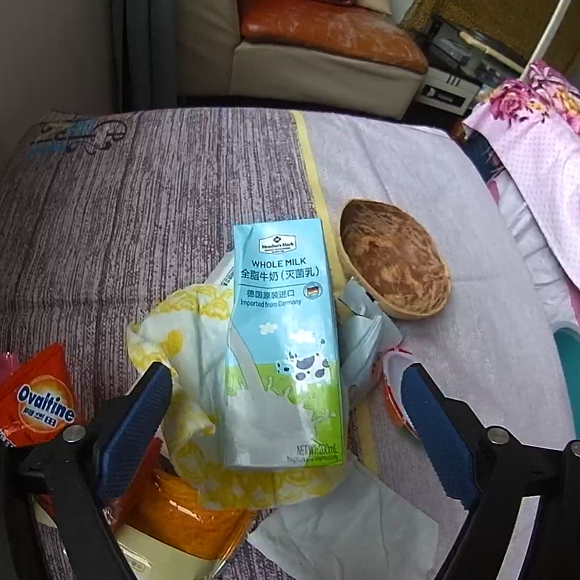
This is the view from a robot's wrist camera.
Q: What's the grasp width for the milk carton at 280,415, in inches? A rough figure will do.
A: 2 inches
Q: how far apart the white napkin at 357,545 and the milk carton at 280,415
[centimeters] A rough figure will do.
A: 13 centimeters
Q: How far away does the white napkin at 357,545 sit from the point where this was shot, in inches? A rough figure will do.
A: 6 inches
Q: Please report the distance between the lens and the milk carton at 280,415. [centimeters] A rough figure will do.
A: 13 centimeters
